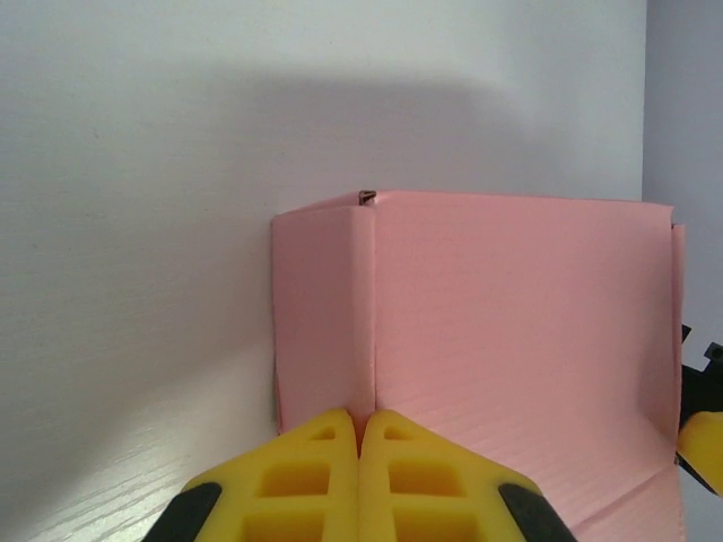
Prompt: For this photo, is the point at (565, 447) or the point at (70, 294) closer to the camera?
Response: Pretty sure it's the point at (70, 294).

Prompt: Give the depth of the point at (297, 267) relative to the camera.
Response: The depth is 114mm.

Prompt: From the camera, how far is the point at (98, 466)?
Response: 93mm or so.

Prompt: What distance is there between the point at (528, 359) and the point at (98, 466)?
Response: It's about 106mm.

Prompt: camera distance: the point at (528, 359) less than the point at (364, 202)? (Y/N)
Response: N

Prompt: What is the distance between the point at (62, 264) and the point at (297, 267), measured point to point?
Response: About 51mm, straight-line.

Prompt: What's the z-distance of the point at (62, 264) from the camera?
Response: The camera is 86mm from the point at (62, 264).

